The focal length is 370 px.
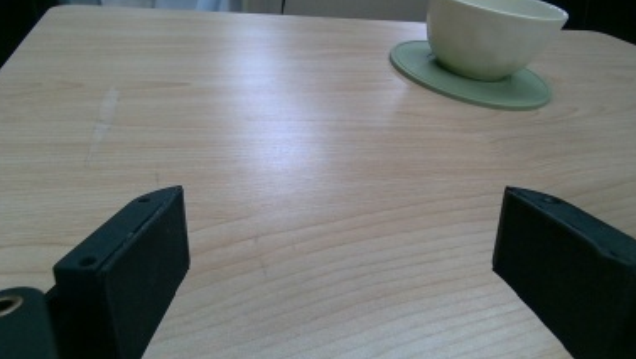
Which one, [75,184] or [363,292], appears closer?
[363,292]

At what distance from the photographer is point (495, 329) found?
0.150 meters

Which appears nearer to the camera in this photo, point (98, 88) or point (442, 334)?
point (442, 334)

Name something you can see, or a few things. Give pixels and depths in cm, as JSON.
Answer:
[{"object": "bowl", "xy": [491, 27], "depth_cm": 30.2}]

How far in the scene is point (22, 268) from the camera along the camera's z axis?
14.0 centimetres

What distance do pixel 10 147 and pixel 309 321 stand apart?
0.611 feet

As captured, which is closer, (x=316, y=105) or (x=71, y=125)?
(x=71, y=125)

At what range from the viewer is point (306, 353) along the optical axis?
0.431ft

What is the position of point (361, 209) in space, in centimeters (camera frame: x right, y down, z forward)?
(2.3, 1.6, 19.5)

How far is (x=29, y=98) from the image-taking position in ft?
0.762

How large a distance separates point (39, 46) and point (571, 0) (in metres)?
1.555

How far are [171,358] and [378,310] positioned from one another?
0.262 ft

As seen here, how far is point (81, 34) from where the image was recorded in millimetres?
322

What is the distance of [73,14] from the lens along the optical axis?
35.7 cm

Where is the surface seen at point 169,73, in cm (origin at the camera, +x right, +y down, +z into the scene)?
(-11.7, -8.4, 28.6)

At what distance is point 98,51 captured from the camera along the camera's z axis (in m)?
0.300

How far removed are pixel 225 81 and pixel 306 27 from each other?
0.179 m

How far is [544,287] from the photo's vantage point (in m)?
0.082
